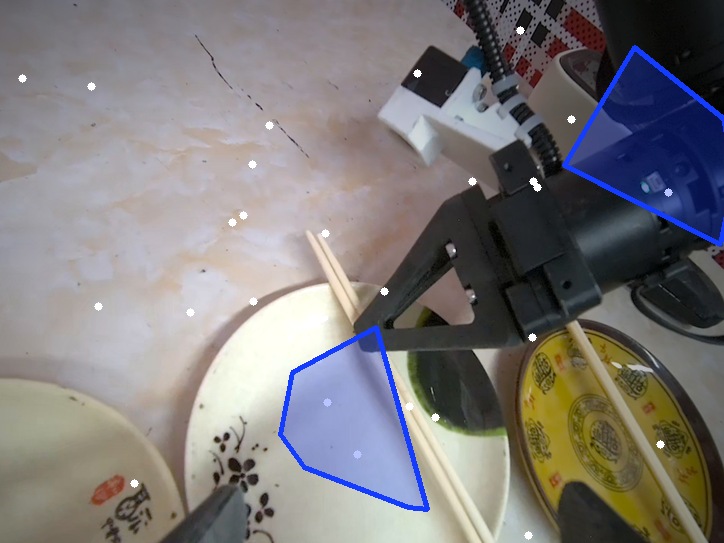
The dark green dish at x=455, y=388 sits 20.5 centimeters from the camera.
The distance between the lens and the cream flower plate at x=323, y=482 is 17.1 centimeters.
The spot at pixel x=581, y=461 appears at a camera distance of 20.6 centimeters.
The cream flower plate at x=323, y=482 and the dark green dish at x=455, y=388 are 8.4 centimeters apart.
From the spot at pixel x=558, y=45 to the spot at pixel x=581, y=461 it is 50.5 centimeters.
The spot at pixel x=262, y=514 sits 15.9 centimeters from the camera.
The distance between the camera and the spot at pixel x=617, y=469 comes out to 20.8 centimeters.
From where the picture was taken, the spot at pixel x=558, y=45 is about 49.7 centimeters away.
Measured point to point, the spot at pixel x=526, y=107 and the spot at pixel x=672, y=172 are 7.5 centimeters apart.
